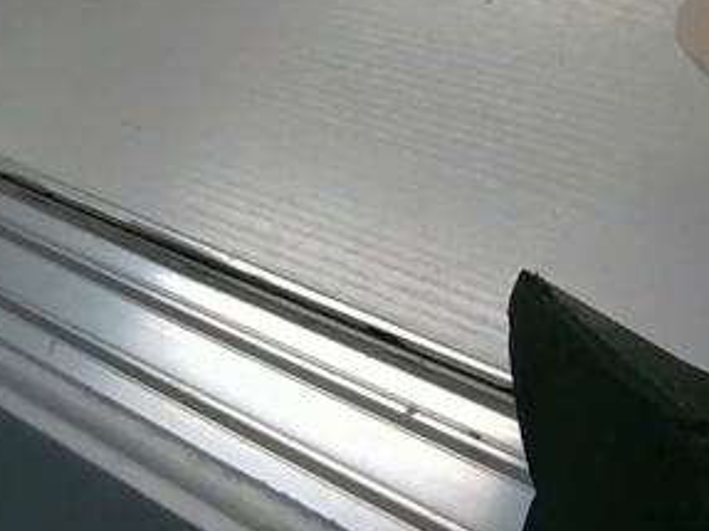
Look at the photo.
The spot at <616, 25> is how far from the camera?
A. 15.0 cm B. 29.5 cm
B
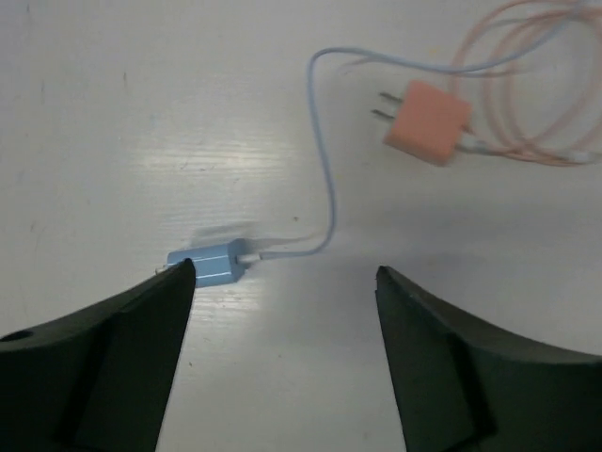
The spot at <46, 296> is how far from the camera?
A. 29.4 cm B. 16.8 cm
A
